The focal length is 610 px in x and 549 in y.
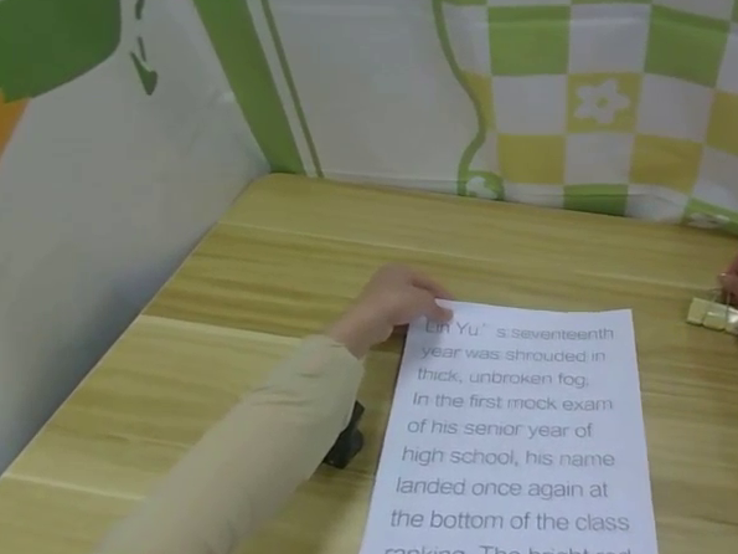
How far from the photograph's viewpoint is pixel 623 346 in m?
0.518

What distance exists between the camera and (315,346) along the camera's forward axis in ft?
1.410

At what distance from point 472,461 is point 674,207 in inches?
14.70

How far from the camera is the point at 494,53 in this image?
56.5 centimetres

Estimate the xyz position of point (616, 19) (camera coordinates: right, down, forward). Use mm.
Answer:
(214, -256, 503)

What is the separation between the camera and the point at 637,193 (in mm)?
626

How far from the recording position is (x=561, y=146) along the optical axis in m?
0.608

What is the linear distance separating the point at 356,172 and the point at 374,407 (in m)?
0.339

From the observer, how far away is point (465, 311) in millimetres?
575

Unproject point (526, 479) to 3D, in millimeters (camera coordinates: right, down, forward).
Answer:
(118, 174, 457)

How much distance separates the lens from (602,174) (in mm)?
626

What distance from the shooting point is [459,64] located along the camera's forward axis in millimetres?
576

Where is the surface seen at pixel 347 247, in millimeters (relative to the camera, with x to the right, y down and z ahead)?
(-21, -35, 684)

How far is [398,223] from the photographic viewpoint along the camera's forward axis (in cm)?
69.7
